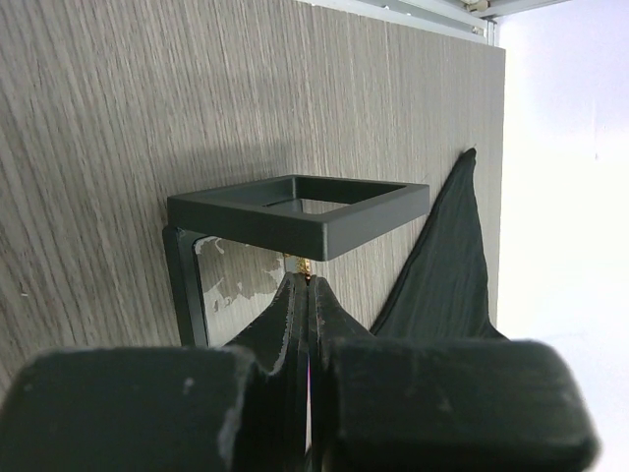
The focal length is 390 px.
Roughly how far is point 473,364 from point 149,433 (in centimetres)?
2.7

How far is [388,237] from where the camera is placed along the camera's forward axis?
11.10 inches

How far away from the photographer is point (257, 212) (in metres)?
0.103

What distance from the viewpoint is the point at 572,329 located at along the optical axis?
57.7 centimetres

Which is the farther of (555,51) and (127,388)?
(555,51)

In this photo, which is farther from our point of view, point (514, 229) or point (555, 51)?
point (514, 229)

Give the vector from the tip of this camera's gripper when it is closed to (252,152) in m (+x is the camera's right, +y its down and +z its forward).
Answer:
(-0.024, -0.055, 0.018)

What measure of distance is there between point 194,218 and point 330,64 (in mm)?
129

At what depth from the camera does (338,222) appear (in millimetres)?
96

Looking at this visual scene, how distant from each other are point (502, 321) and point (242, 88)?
24.46 inches

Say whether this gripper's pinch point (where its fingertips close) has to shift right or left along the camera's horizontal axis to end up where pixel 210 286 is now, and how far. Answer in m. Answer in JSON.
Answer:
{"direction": "left", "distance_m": 0.038}

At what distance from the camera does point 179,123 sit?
138mm

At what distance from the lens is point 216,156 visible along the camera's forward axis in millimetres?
153

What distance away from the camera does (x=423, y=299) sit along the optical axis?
0.332 metres

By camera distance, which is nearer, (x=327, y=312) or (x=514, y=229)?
(x=327, y=312)

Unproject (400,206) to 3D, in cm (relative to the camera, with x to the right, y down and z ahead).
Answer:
(2.8, -1.0, 12.5)

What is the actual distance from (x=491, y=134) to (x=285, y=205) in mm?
408

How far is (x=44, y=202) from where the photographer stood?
0.107 meters

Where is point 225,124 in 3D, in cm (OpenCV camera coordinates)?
(-3.6, -4.6, 15.4)

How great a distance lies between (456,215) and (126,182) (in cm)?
33.3

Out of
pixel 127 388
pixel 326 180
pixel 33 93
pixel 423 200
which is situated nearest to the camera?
pixel 127 388

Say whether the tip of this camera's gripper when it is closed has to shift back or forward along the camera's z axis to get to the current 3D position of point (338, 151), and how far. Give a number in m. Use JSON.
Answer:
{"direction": "forward", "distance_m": 0.071}

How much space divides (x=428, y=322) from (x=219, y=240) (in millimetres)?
253

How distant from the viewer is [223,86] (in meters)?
0.152

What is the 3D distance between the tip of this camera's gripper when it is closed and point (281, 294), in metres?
0.028

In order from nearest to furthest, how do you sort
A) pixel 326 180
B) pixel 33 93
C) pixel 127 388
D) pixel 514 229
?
pixel 127 388 < pixel 33 93 < pixel 326 180 < pixel 514 229

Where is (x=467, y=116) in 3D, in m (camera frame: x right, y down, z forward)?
(0.158, -0.127, 0.400)
